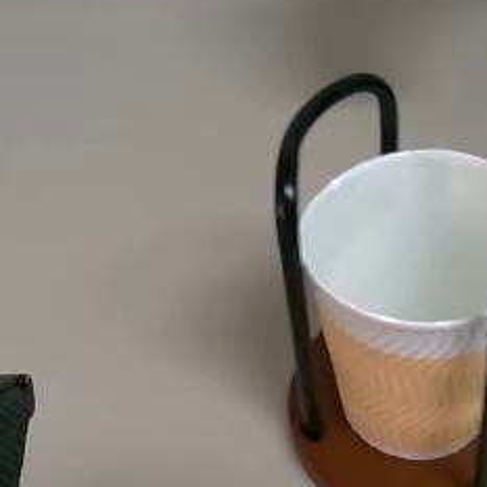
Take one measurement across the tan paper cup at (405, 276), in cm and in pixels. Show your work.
Physical span ~ 9.5 cm
Endpoints: (354, 428), (448, 151)
Span in the image = sqrt((448 - 354)**2 + (428 - 151)**2) = 293 px
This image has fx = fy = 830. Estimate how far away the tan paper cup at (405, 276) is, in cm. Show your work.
Depth = focal length * physical span / span in the image = 830 * 9.5 / 293 = 26.9 cm
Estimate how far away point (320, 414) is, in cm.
29.8
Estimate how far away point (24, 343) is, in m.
0.36
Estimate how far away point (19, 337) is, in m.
0.36
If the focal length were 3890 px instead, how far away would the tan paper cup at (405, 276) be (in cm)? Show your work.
Depth = focal length * physical span / span in the image = 3890 * 9.5 / 293 = 126.1 cm
